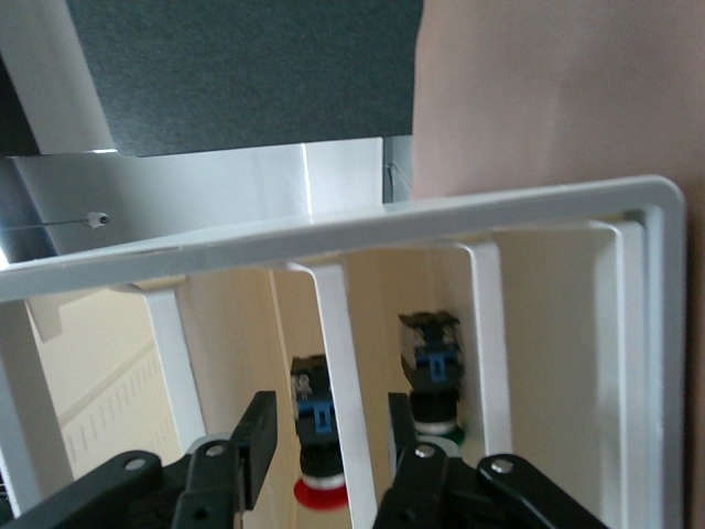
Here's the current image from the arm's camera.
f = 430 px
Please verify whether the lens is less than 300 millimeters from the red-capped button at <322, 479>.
Yes.
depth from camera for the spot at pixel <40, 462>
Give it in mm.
Approximately 171 millimeters.
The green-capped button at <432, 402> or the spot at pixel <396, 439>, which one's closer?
The spot at pixel <396, 439>.
